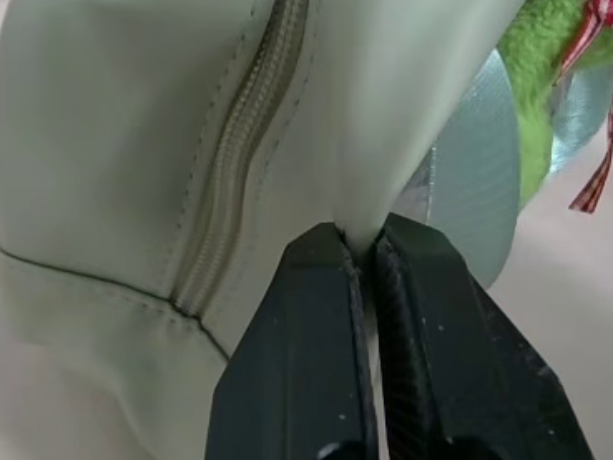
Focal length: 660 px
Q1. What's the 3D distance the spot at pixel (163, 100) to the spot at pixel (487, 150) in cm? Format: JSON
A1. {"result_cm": 5.9}

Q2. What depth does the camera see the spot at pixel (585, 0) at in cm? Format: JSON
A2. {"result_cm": 12.4}

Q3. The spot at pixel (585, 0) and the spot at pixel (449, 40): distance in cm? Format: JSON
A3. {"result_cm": 4.7}

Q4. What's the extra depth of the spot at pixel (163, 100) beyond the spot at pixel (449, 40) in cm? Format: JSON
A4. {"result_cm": 2.1}

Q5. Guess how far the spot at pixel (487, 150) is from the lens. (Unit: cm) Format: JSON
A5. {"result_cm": 11.9}

